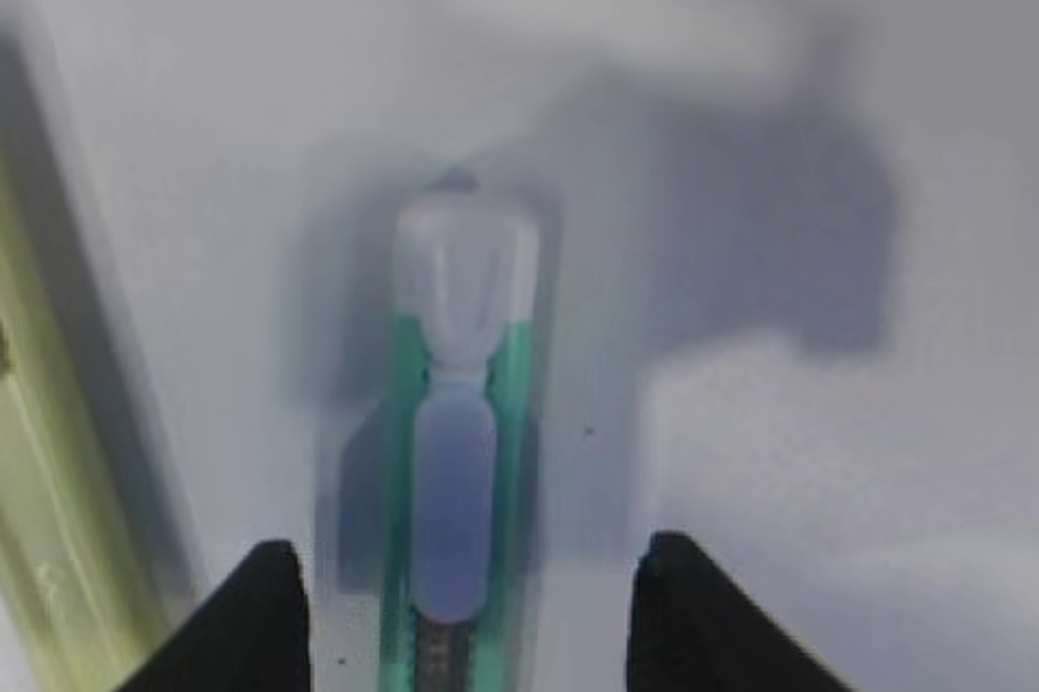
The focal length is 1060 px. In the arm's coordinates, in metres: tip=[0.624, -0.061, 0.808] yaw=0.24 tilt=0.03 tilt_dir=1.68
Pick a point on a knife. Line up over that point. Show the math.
Knife: pixel (465, 582)
Going straight down, the gripper lands at: (463, 569)
Offset right in the image: about 0.000 m
Offset up in the image: about -0.001 m
Image right, in the arm's axes = (cos(yaw), sin(yaw)) = (cos(0.24), sin(0.24)) = (0.971, 0.238)
Image up, in the arm's axes = (-sin(yaw), cos(yaw)) = (-0.238, 0.971)
Move = offset right * image right + offset up * image up = 0.000 * (0.971, 0.238) + (-0.001) * (-0.238, 0.971) = (0.000, -0.001) m
Goal = tip + move = (0.624, -0.061) + (0.000, -0.001) = (0.624, -0.062) m
Length of the move = sqrt(0.000^2 + (-0.001)^2) = 0.001 m
Lined up to begin with (within 0.02 m)? 0.001 < 0.02, so yes
